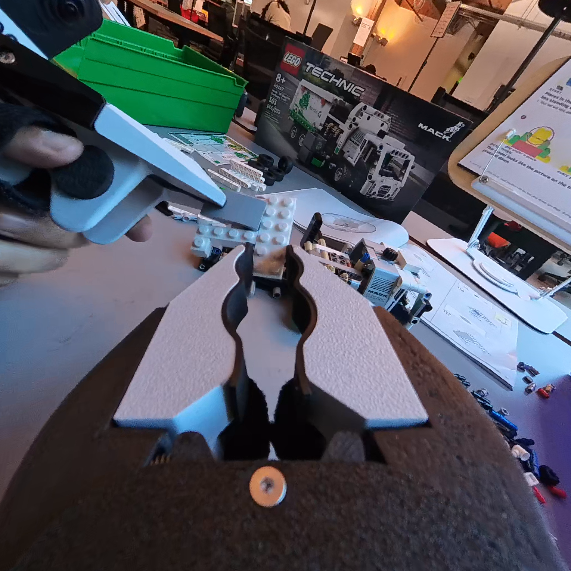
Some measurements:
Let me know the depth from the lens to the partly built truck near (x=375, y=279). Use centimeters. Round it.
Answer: I'd say 26 cm.
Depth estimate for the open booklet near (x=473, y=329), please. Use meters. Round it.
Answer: It's about 0.38 m away.
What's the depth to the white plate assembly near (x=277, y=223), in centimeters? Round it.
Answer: About 16 cm.
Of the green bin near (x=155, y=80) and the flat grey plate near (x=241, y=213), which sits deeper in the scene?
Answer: The farther one is the green bin.
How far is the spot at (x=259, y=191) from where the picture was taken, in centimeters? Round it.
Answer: Around 45 cm.
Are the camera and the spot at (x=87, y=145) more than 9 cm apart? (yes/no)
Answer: Yes.
